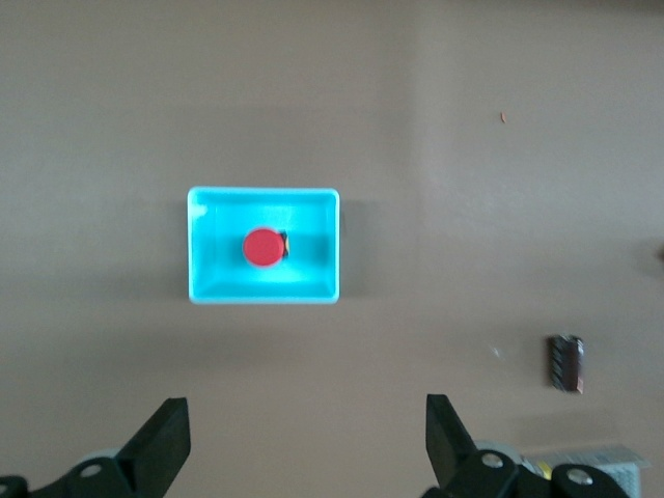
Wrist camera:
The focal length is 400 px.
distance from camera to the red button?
376 millimetres
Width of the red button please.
39 millimetres
